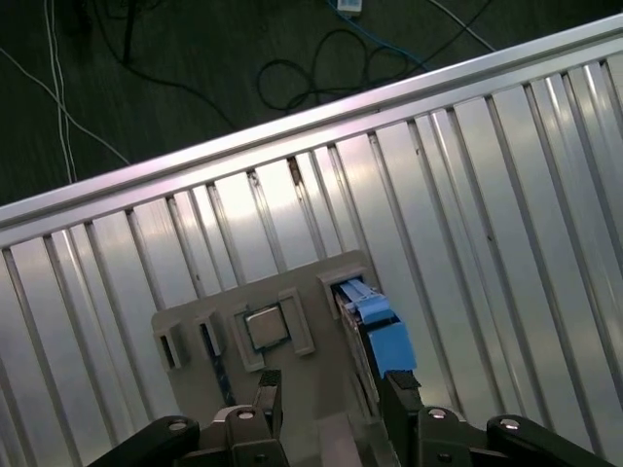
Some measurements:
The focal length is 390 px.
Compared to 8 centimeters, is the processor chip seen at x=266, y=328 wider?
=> nope
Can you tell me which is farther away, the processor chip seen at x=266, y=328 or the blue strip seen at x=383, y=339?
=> From the camera's viewpoint, the farther of the processor chip seen at x=266, y=328 and the blue strip seen at x=383, y=339 is the processor chip.
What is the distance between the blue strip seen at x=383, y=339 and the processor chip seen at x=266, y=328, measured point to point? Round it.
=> The real-world distance between the blue strip seen at x=383, y=339 and the processor chip seen at x=266, y=328 is approximately 0.16 meters.
